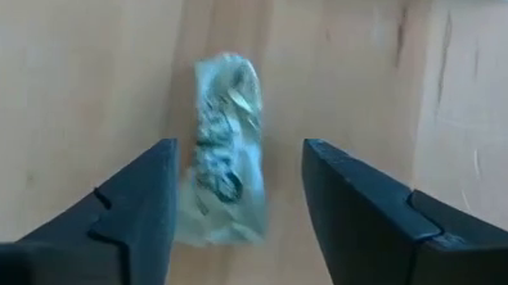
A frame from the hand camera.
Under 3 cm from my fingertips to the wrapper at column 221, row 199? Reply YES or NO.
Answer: YES.
